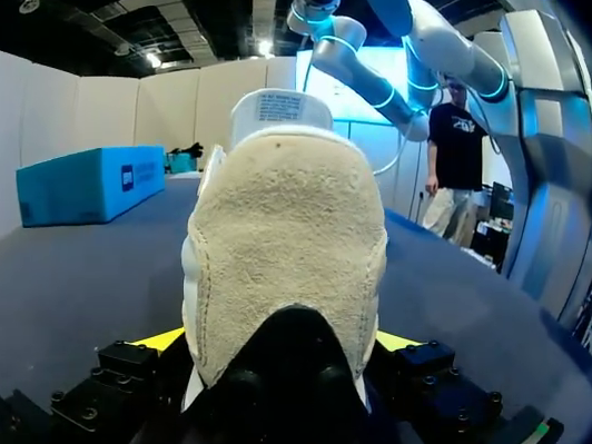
(1) What's the depth to the surface at (164, 91)? Answer in a sentence.
Solution: It's roughly 82 in from the lens.
(2) Which would the camera see as farther away: the surface at (414, 267) or the surface at (268, 159)? Answer in a sentence.
Solution: I'd go with the surface at (414, 267).
(3) Relative to the camera, is the surface at (94, 159) farther off than the surface at (180, 344)? Return a boolean.
Solution: True
(4) Find the distance between the surface at (263, 215) and the camera. Answer in a sentence.
Solution: It's roughly 2 in from the lens.
(5) What distance is the surface at (363, 282) from the camera at? Answer in a sentence.
Solution: The depth is 2 in.
(6) What is the direct line distance between the surface at (414, 267) and the surface at (164, 91)? Tell me briefly.
Solution: About 114 in.
